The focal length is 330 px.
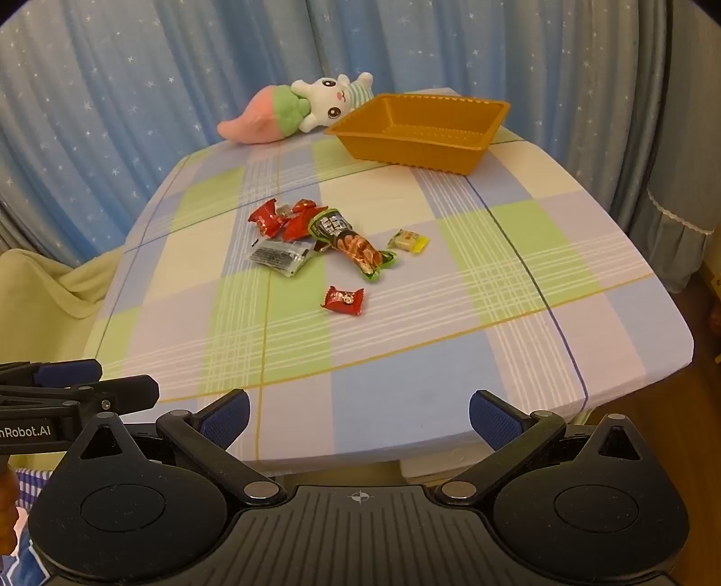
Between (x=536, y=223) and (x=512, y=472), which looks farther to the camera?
(x=536, y=223)

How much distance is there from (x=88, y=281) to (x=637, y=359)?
1.544 m

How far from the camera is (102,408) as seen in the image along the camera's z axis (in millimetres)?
127

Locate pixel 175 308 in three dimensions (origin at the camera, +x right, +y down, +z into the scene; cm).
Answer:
(-25.1, -0.6, 41.9)

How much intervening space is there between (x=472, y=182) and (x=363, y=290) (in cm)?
25.6

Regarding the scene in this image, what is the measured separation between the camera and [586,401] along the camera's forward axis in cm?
23.6

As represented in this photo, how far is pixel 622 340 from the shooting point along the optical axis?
25.3 centimetres

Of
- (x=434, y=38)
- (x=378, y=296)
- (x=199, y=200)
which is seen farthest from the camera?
(x=434, y=38)

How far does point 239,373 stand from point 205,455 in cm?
27.8

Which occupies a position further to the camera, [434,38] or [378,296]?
[434,38]

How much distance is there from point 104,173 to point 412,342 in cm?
115.6

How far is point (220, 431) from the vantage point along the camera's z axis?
10.3 cm

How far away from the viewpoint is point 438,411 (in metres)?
0.265

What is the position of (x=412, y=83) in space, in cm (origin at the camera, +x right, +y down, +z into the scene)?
(15.5, -64.7, 79.1)

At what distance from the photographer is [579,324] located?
0.908 feet

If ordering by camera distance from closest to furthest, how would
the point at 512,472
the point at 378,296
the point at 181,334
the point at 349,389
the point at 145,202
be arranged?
the point at 512,472, the point at 349,389, the point at 378,296, the point at 181,334, the point at 145,202

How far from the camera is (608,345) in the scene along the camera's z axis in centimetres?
25.5

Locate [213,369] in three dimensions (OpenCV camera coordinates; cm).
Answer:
(-15.7, 6.2, 34.1)

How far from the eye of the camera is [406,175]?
49.4cm

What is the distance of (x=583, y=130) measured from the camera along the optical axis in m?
0.971

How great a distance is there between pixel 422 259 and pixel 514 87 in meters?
0.903

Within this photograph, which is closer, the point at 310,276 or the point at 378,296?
the point at 378,296

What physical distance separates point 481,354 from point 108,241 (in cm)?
139.6
